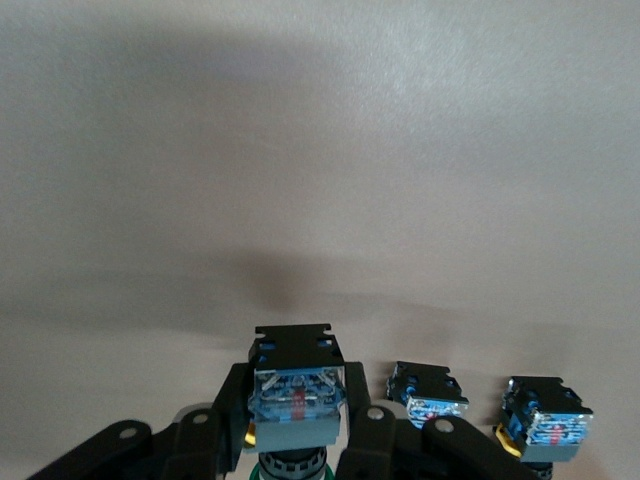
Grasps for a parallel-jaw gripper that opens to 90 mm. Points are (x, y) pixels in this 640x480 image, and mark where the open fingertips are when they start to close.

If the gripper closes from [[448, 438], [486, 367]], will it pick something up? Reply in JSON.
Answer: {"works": false, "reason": "misses"}

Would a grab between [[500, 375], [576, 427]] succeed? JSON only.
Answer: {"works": true}

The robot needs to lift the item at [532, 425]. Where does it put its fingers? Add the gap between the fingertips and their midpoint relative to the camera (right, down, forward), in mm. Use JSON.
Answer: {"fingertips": [[519, 453], [557, 355]], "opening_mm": 81, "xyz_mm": [132, 102, 235]}

